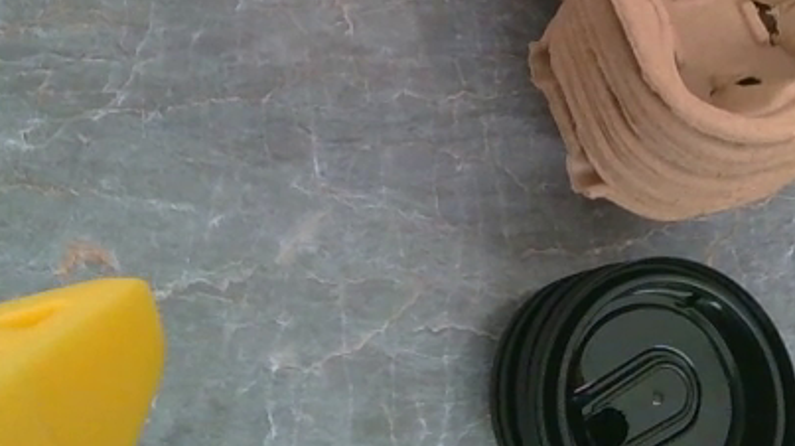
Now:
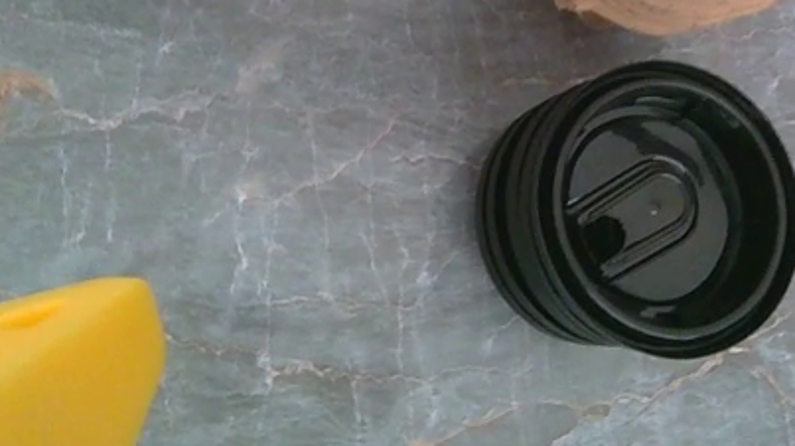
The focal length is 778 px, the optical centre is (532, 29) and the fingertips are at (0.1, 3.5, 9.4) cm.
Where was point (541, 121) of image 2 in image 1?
[550, 313]
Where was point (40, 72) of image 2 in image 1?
[104, 244]
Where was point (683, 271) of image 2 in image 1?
out of view
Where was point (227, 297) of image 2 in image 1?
out of view
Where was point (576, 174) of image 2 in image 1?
[583, 362]
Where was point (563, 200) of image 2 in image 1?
[568, 392]
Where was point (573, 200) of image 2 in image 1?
[579, 388]
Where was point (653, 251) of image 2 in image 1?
[656, 443]
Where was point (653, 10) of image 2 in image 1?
[661, 202]
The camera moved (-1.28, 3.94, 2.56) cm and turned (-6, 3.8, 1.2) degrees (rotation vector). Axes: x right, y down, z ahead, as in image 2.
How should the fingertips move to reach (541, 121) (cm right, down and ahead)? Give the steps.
Match in image 1: (550, 313)
Lens distortion: small
With the camera's turn undone = (550, 313) rotated by (6, -3.8, -1.2) degrees = (504, 224)
Disparity in y = 224 - 121 = 103 px
Pixels from centre = 224 - 29 = 195 px
Depth = (focal length * move down - pixels from centre * move ahead) / disparity = (778 * 3.94 - 195 * 2.56) / 103 = (3065.32 - 499.2) / 103 = 2566.12 / 103 = 24.9 cm
Right of the camera = (x - centre x) * depth / focal length = (541 - 532) * 24.9 / 778 = 0.3 cm
Down from the camera = (y - centre y) * depth / focal length = (121 - 29) * 24.9 / 778 = 2.9 cm
Offset = (right, down, depth) - fingertips = (0.3, 2.9, 24.9) - (0.1, 3.5, 9.4) = (0.2, -0.6, 15.5) cm
Between the fingers? no
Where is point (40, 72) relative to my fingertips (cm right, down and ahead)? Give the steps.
Match in image 1: (104, 244)
Lens distortion: small
With the camera's turn undone = (104, 244) rotated by (6, -3.8, -1.2) degrees = (50, 175)
Disparity in y = 175 - 72 = 103 px
Pixels from centre = 175 - 29 = 146 px
Depth = (focal length * move down - pixels from centre * move ahead) / disparity = (778 * 3.94 - 146 * 2.56) / 103 = (3065.32 - 373.76) / 103 = 2691.56 / 103 = 26.1 cm
Right of the camera ~ -16.7 cm
Down from the camera ~ 1.4 cm
Offset = (right, down, depth) - fingertips = (-16.7, 1.4, 26.1) - (0.1, 3.5, 9.4) = (-16.8, -2.1, 16.7) cm
Between the fingers? no
